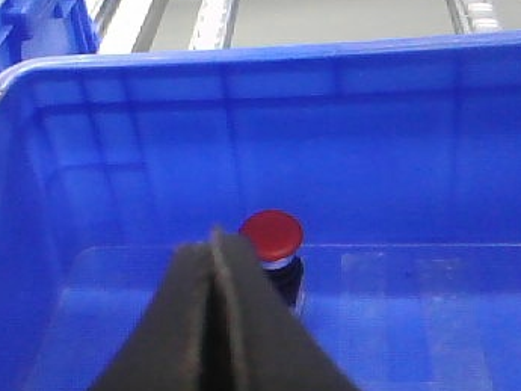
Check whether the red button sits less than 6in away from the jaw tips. No.
